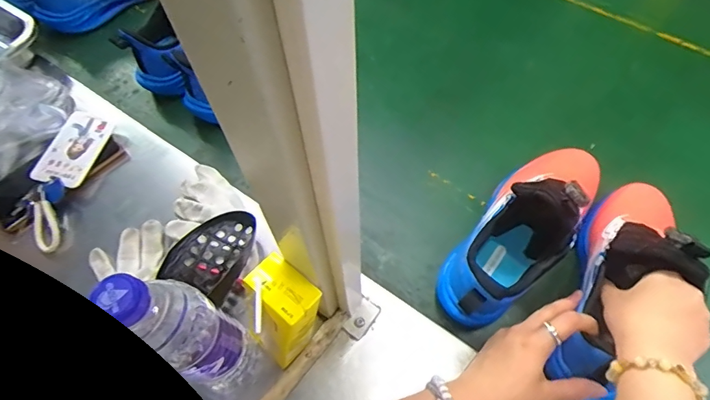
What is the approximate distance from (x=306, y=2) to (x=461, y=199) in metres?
0.48

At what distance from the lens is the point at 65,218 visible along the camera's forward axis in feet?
1.83

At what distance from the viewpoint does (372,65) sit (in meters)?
0.73

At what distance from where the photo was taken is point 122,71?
2.294 feet

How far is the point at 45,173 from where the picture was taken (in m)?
0.57

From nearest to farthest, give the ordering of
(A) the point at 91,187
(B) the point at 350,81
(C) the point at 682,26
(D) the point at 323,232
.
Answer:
(B) the point at 350,81, (D) the point at 323,232, (A) the point at 91,187, (C) the point at 682,26

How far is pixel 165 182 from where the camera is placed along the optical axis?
0.57m

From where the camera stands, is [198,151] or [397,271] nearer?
[397,271]

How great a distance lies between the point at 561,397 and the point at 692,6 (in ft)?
2.69

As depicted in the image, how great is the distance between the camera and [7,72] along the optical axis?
586mm

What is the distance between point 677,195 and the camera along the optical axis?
0.58 meters

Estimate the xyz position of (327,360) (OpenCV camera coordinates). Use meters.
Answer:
(-0.029, 0.168, 0.459)

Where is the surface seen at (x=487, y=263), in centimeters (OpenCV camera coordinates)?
(14.9, 7.1, 49.7)

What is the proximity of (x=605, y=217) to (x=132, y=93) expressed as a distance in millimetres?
683

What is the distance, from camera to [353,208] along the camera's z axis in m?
0.28

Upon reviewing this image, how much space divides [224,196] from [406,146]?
35.3 centimetres

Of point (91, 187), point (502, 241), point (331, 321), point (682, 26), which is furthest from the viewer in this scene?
point (682, 26)

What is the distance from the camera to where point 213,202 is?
0.52 m

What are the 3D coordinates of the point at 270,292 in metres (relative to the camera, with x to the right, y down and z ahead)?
(-0.069, 0.075, 0.356)

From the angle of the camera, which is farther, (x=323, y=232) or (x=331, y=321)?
(x=331, y=321)

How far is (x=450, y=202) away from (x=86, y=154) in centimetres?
48.9

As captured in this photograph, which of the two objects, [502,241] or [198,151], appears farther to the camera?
[198,151]

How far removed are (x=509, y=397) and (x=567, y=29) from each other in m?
0.58
